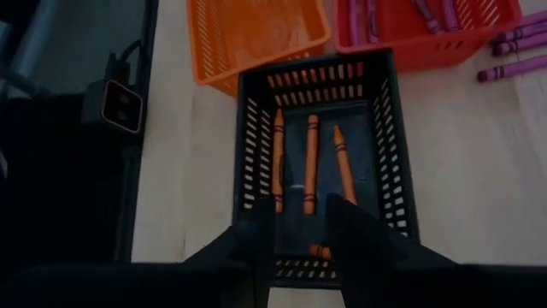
Question: closest to cam between pixel (494,237) and pixel (478,91)?
Answer: Pixel (494,237)

Question: What's the camera's distance to pixel (130,163)?
Answer: 28.4 cm

Question: Tell me how far into the scene pixel (210,68) sits, measured from the camera.
Answer: 24.8 cm

Question: depth of pixel (235,55)
Answer: 28.8 cm

Question: If I'm looking through this camera, how far away is pixel (163,74)?
Answer: 30.9 cm

Question: Checking: how far is pixel (168,27) from my camera right now?
Answer: 32.8 cm

